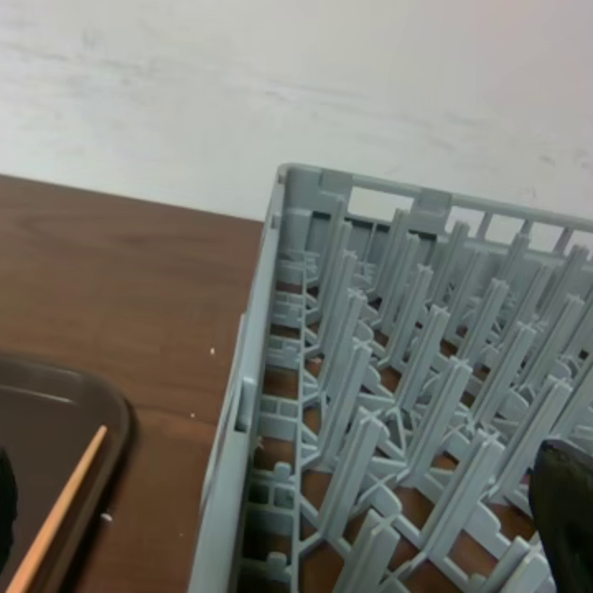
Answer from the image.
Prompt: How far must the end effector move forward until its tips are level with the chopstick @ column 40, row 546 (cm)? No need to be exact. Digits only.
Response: 10

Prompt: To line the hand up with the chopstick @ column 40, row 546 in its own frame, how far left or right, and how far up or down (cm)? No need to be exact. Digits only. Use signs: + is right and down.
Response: (-10, 13)

